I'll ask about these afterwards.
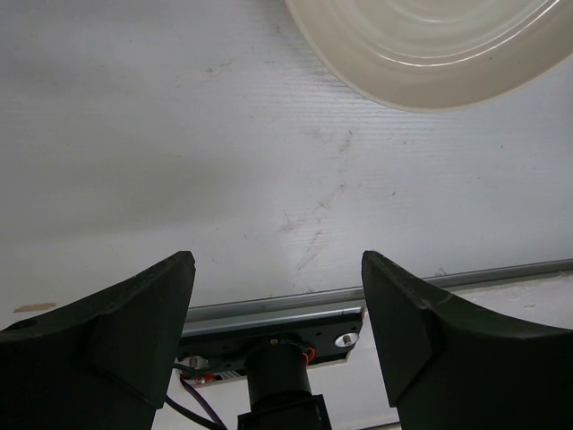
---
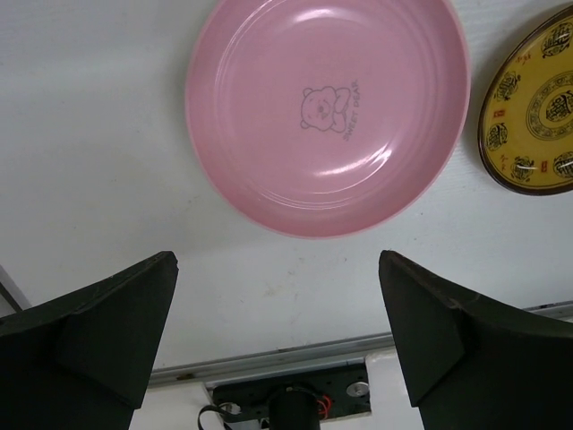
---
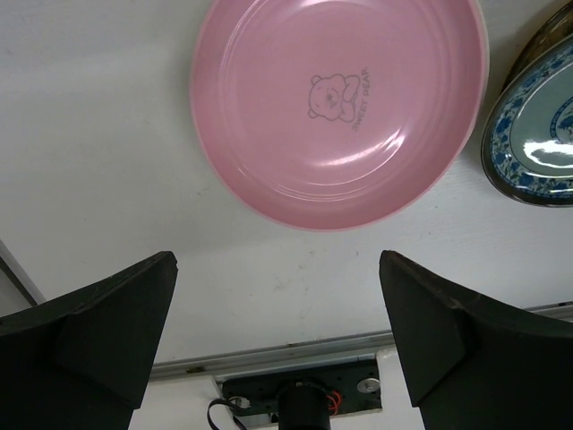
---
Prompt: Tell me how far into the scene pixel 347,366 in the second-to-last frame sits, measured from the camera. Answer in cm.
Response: 44.0

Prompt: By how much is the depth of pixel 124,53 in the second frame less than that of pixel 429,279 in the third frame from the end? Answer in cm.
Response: 11.4

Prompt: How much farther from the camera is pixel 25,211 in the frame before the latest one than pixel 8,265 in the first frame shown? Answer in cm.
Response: 6.3

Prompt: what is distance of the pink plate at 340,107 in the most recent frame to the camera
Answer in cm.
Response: 25.8

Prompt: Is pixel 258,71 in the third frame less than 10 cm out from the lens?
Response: no

